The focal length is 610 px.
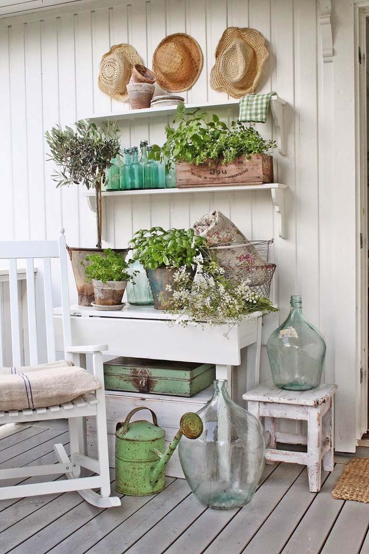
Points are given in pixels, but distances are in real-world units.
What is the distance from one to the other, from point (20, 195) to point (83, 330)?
1112 mm

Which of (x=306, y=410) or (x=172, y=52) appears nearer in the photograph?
(x=306, y=410)

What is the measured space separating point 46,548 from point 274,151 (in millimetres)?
1964

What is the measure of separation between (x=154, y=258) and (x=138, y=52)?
1.21m

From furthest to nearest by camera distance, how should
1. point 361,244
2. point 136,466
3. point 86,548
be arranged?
point 361,244
point 136,466
point 86,548

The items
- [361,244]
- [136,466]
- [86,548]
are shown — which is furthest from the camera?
[361,244]

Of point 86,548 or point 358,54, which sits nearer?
point 86,548

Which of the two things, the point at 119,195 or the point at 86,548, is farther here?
the point at 119,195

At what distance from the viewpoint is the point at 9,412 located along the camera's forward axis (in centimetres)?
214

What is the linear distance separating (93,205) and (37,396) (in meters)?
1.34

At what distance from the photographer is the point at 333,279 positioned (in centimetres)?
286

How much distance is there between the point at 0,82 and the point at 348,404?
263cm

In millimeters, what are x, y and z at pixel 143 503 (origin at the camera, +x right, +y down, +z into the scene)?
(-163, 889, 2412)

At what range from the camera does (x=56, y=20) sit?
340cm

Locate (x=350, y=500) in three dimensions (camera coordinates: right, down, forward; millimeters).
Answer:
(646, 868, 2383)

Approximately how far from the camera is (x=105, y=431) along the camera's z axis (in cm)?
233

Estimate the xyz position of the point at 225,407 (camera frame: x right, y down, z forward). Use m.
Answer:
(0.16, 0.50, 2.33)

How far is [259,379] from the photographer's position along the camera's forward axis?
2936 millimetres

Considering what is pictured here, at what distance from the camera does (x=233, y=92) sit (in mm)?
2969

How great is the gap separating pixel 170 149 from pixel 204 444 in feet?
4.46

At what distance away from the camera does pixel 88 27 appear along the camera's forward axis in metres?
3.31

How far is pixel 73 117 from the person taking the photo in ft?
11.1

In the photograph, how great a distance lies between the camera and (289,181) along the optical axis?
2.93 metres
